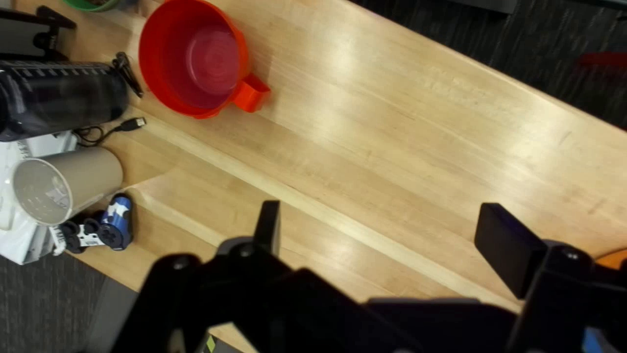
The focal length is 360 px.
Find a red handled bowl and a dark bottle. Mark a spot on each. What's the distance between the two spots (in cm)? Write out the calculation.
Red handled bowl: at (205, 63), depth ≈ 50.9 cm
Dark bottle: at (59, 98), depth ≈ 43.8 cm
Gap across the image ≈ 16.9 cm
Depth gap = 50.9 - 43.8 = 7.1 cm
Total distance = √(gap across the image² + depth gap²) = √(16.9² + 7.1²) = 18.3 cm
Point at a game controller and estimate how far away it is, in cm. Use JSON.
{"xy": [108, 228], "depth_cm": 59.6}
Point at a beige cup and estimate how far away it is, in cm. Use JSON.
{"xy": [73, 181], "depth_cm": 49.8}
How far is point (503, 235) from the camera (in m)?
0.14
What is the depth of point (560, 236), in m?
0.48
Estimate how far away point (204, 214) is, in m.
0.59
